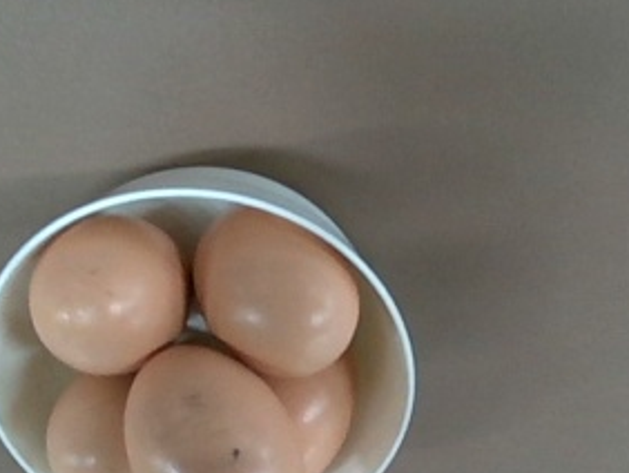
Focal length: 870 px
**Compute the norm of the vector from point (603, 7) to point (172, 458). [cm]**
They're about 16.4cm apart.

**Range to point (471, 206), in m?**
It's 0.261m away.

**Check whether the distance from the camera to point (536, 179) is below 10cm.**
no

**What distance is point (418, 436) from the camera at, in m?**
0.299m or so.

